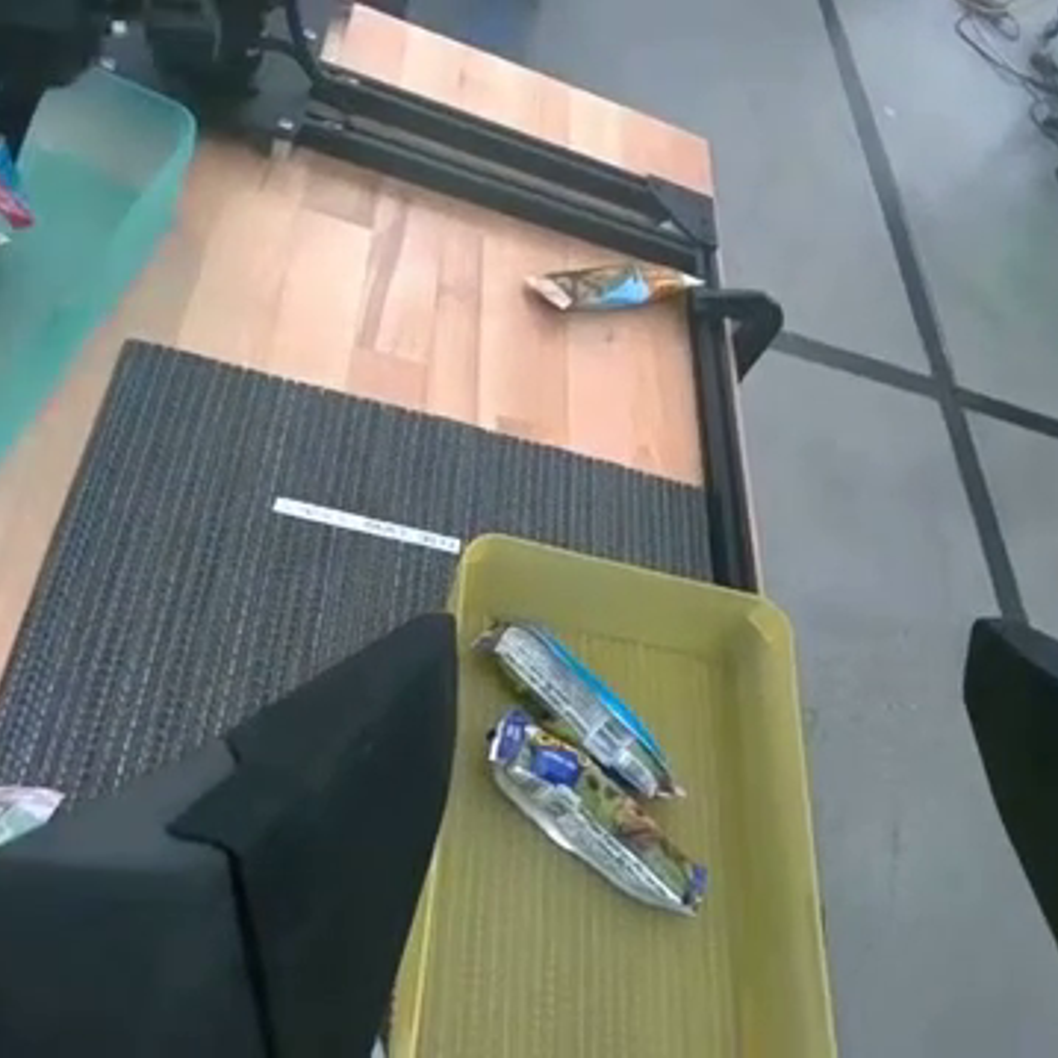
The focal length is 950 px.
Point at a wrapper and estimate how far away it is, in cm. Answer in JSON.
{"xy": [549, 776], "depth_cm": 45.9}
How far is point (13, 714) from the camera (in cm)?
40.3
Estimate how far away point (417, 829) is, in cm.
9.1
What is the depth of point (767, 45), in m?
3.019
